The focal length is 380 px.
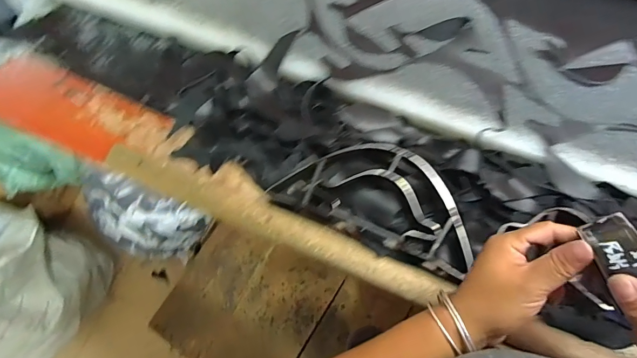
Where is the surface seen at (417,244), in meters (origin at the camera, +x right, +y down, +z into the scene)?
(0.118, 0.078, 0.456)

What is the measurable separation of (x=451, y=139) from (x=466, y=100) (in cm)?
5.8

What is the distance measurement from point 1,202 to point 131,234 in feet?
1.379

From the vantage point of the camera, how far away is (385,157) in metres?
0.520

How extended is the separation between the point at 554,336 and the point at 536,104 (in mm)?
290

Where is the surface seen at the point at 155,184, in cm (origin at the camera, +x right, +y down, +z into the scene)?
(-22.8, 0.7, 53.3)

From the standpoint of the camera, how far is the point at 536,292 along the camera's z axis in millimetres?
294

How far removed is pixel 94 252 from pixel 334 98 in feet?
4.328

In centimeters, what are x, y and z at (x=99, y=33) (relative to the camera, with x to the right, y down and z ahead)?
(-38.5, -25.7, 66.7)

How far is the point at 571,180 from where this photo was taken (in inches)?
18.61

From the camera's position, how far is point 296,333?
4.270 feet

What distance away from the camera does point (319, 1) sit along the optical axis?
23.23 inches

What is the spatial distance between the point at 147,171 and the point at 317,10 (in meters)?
0.349

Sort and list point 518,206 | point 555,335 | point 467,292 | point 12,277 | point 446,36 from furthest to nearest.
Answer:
point 12,277 > point 446,36 > point 518,206 > point 555,335 > point 467,292

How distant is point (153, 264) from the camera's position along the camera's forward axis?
153.1cm

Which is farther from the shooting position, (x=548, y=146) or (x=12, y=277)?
(x=12, y=277)

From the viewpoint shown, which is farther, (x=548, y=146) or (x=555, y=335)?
(x=548, y=146)

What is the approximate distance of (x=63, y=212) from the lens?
1550 mm

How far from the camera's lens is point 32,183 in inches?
50.34

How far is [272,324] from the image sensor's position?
1.311 meters

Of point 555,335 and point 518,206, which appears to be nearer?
point 555,335

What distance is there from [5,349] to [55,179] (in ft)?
1.791

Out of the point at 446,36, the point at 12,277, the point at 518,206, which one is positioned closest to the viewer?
the point at 518,206
